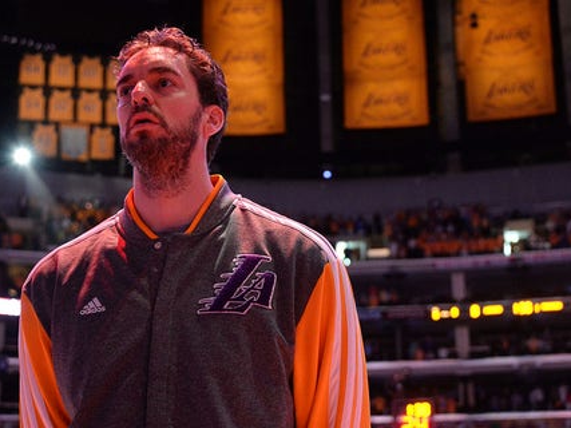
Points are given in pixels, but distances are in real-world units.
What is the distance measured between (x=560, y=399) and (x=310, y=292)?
94.3 ft

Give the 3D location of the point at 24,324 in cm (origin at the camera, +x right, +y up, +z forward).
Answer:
(-79, -33, 276)

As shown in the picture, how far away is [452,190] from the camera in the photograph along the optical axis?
120 ft

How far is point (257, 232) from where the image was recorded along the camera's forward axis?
275 centimetres

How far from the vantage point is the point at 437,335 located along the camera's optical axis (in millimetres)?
34503

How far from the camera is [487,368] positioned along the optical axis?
3056cm

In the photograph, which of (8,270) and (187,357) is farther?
(8,270)

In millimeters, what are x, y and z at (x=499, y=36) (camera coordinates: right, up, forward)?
(7521, 6229, 32116)

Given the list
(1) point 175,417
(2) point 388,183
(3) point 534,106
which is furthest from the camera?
(2) point 388,183

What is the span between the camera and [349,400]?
2541 millimetres

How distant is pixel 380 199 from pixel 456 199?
10.2ft

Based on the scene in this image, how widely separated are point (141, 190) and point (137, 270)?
0.27m

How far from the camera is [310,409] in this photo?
2.57 m

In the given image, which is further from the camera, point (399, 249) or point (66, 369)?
point (399, 249)

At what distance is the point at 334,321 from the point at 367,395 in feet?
0.78

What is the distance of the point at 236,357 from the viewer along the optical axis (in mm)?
2462

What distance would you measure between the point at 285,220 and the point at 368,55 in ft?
102

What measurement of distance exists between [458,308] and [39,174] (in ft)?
54.9

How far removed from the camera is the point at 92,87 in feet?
118

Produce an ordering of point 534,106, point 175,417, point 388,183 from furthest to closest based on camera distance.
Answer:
point 388,183, point 534,106, point 175,417

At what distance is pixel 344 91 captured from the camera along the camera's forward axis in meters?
33.4

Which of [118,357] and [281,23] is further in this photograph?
[281,23]

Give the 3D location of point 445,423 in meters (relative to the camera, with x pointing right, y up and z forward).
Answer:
(4.75, -6.20, 27.05)
